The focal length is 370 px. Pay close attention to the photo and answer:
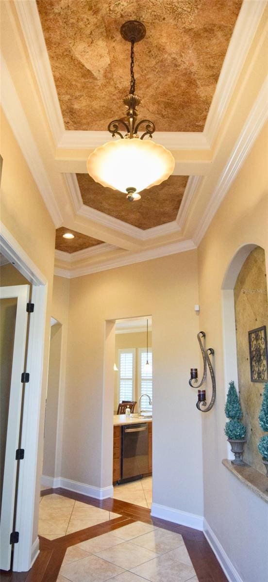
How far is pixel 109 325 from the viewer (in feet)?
17.6

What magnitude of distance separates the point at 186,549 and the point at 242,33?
397cm

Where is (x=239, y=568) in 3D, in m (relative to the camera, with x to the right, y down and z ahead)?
(0.74, 1.94, 2.59)

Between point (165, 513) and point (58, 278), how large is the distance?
11.5ft

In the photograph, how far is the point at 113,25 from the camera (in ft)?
6.64

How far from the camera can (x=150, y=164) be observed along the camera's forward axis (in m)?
1.93

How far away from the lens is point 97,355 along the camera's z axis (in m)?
5.27

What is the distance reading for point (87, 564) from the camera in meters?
3.08

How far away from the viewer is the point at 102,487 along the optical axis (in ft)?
15.9

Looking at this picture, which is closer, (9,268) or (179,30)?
(179,30)

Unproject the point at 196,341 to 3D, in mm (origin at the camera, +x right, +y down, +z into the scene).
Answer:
(727, 591, 4316)

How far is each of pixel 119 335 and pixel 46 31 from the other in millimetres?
9384

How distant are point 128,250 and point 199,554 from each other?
345 cm

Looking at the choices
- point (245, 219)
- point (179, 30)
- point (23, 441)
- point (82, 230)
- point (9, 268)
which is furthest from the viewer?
point (82, 230)

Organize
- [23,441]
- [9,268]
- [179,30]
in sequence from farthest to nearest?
1. [9,268]
2. [23,441]
3. [179,30]

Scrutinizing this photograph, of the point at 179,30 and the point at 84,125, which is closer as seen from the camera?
the point at 179,30

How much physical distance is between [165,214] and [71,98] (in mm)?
1967

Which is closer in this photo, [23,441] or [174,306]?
[23,441]

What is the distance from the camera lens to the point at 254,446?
8.72ft

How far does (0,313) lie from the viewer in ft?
10.9

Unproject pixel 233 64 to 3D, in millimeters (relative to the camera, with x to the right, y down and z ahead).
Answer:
(590, -1345, 2199)

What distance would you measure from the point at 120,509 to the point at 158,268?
2.99 m

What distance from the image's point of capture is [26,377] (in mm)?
3146
